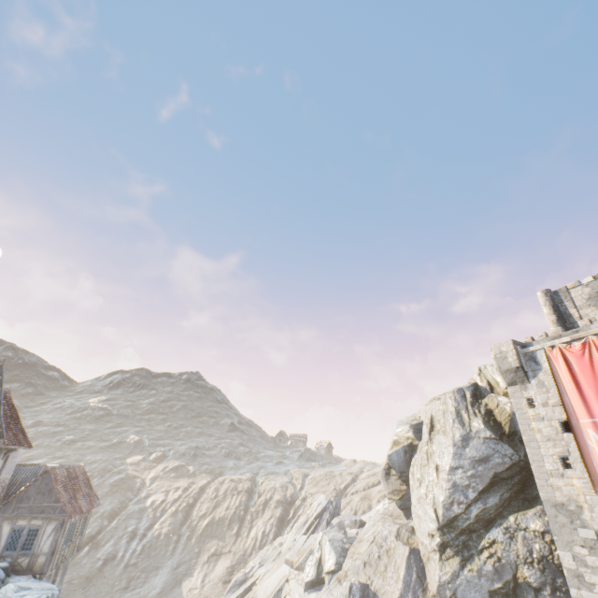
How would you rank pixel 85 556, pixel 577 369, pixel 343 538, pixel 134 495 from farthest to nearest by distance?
pixel 134 495, pixel 85 556, pixel 343 538, pixel 577 369

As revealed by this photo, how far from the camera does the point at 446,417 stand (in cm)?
2567

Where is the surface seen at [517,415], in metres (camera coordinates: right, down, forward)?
(14.35, 7.65, 19.67)

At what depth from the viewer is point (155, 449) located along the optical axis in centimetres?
7362

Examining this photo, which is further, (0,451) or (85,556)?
(85,556)

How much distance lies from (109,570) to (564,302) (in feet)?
188

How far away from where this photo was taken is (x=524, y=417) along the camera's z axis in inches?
758

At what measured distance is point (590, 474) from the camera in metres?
15.9

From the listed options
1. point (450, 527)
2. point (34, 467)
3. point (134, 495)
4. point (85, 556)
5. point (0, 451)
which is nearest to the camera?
point (0, 451)

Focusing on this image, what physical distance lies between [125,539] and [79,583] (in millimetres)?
7019

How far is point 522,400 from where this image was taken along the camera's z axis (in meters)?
19.6

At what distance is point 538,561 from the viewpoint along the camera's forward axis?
58.5ft

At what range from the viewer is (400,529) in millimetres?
27922

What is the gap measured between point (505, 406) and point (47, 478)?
111ft

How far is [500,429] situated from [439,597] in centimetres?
1216

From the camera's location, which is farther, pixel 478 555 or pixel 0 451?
pixel 478 555

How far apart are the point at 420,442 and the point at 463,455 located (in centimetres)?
786

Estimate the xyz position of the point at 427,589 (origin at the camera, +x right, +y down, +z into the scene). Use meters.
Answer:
(9.63, 21.74, 22.41)

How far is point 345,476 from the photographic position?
63.2 meters

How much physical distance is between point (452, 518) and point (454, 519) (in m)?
0.14

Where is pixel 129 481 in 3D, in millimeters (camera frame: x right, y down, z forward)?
(-31887, 34346, 56219)

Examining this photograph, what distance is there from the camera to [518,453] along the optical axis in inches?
803

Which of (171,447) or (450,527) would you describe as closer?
(450,527)
